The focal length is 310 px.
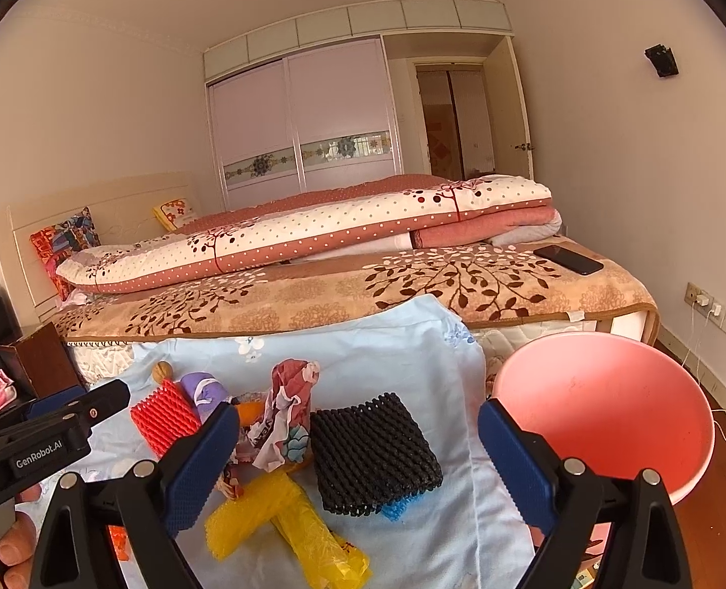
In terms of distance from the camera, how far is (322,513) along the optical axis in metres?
0.176

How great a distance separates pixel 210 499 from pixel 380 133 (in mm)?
2699

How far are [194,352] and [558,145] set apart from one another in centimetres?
239.6

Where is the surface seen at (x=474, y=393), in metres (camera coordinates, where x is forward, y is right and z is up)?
(0.275, 0.108, -0.094)

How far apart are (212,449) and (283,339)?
1.079 ft

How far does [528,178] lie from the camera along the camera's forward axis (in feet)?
7.294

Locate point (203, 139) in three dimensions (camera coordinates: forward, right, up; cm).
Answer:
(237.5, -148.4, 148.5)

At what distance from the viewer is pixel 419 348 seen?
14.24 inches

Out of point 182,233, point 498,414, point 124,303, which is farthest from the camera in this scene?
point 182,233

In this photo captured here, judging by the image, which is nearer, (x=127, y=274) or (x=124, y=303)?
(x=124, y=303)

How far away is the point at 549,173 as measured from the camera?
195.3 cm

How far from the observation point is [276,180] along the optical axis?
8.673ft

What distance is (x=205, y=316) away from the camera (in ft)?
1.828

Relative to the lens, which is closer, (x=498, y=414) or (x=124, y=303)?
(x=498, y=414)

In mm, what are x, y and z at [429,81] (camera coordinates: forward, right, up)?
(2866, 750, 2448)

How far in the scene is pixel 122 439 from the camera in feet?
0.814

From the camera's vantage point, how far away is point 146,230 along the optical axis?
1.610 metres

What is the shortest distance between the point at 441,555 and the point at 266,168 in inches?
117.00

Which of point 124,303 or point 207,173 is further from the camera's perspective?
point 207,173

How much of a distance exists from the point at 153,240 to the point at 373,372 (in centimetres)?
157.7

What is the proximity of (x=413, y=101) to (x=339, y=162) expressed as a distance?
1.108 meters

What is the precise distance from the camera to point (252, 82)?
229.7 cm

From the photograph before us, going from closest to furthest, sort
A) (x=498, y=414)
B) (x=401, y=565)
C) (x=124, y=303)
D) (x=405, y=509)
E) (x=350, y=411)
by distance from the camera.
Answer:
(x=498, y=414) → (x=401, y=565) → (x=405, y=509) → (x=350, y=411) → (x=124, y=303)
